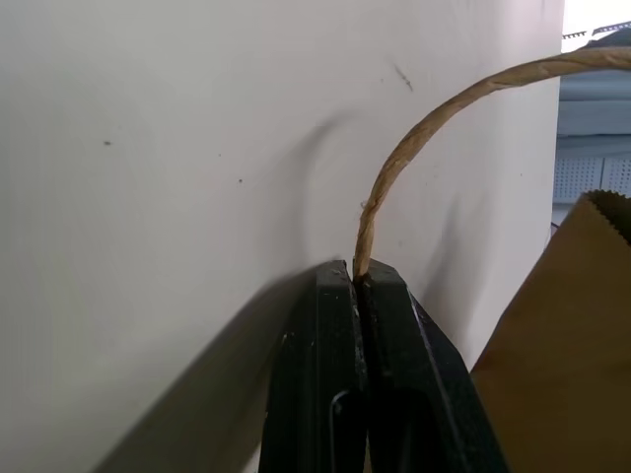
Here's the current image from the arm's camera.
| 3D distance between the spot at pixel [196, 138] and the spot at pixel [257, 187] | 0.7 inches |
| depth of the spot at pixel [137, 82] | 2.4 inches |
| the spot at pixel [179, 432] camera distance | 2.8 inches |
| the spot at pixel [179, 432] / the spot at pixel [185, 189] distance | 1.8 inches |
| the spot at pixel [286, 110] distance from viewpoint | 3.3 inches |
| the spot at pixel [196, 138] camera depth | 2.7 inches |
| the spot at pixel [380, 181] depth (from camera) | 3.5 inches |
